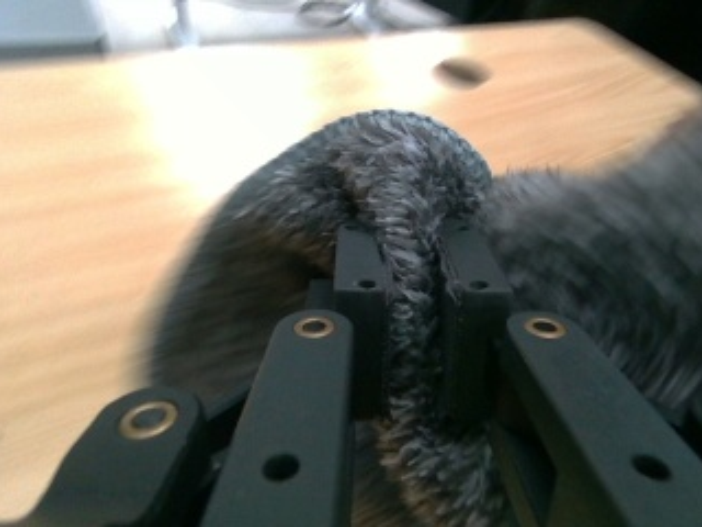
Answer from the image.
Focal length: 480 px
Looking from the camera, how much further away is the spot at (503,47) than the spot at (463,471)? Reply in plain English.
With the spot at (463,471) set to zero depth, the spot at (503,47) sits at 41.1 centimetres.
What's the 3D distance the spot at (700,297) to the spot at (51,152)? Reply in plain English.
The Euclidean distance from the spot at (700,297) to the spot at (51,152) measures 33.7 centimetres.
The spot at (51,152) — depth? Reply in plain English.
From the viewpoint of this photo, the spot at (51,152) is 30.0 centimetres away.
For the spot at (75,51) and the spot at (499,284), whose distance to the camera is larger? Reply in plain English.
For the spot at (75,51) versus the spot at (499,284), the deeper object is the spot at (75,51).
